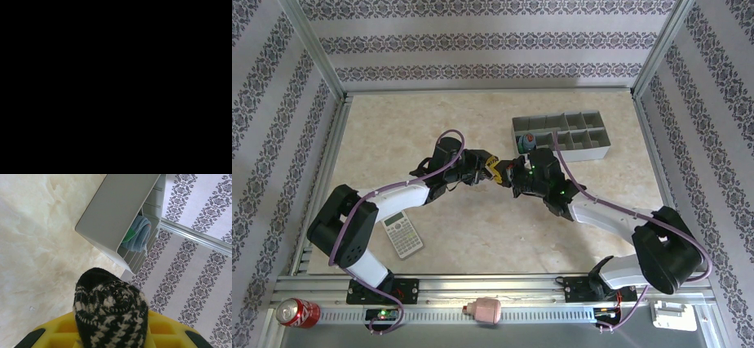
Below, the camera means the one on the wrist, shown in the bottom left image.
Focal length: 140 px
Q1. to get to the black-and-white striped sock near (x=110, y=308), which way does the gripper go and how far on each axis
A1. 0.002 meters to the left; 0.029 meters up; 0.025 meters back

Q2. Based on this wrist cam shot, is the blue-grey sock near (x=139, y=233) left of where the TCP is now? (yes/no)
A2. No

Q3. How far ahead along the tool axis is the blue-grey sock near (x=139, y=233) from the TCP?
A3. 0.146 meters

